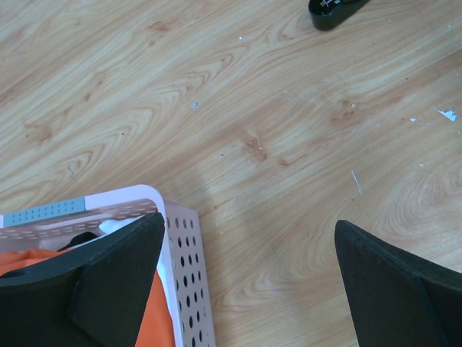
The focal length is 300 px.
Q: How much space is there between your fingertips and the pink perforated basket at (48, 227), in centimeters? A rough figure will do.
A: ~21 cm
